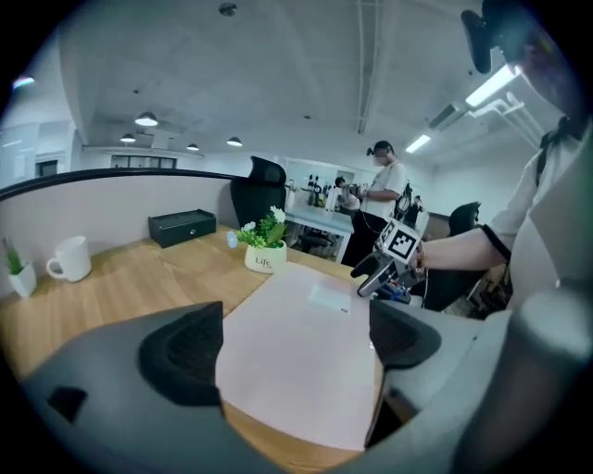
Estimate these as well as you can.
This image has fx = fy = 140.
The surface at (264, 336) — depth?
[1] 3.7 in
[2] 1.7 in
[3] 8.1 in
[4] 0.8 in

[3]

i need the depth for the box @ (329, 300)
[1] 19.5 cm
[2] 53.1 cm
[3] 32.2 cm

[3]

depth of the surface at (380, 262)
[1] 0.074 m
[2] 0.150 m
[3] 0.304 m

[3]

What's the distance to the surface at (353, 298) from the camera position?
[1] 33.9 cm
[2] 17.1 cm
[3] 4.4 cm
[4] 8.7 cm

[1]

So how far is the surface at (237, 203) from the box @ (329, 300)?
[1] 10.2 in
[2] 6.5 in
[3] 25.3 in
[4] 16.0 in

[3]

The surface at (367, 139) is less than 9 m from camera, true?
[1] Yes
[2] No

[1]

